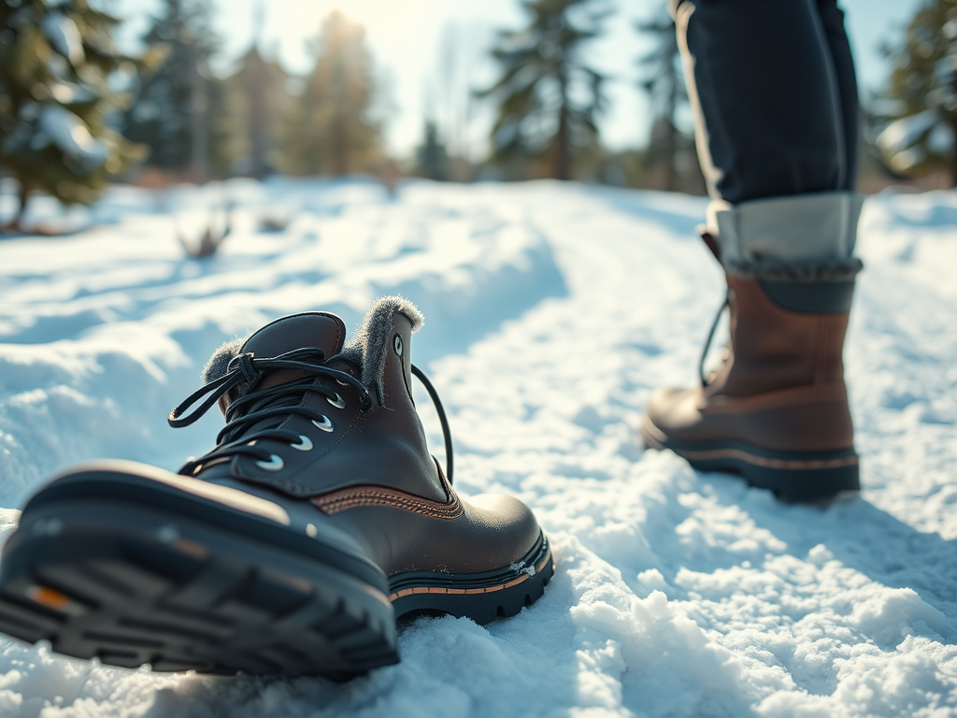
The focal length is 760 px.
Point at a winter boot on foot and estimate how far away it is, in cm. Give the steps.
Position in the image: (774, 353)
Endpoints: (754, 485), (800, 195)
Apparent size = √((800 − 754)² + (485 − 195)²) = 294 px
Physical size ≈ 27.4 cm
Depth = focal length × physical size / apparent size = 760 × 27.4 / 294 = 70.8 cm
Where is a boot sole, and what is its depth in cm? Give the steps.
Position in the image: (767, 465)
Endpoints: (645, 441), (860, 483)
Apparent size = √((860 − 645)² + (483 − 441)²) = 219 px
Physical size ≈ 20.2 cm
Depth = focal length × physical size / apparent size = 760 × 20.2 / 219 = 70.1 cm
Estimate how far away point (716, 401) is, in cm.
77.6
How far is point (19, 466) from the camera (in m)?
0.612
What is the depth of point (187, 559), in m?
0.309
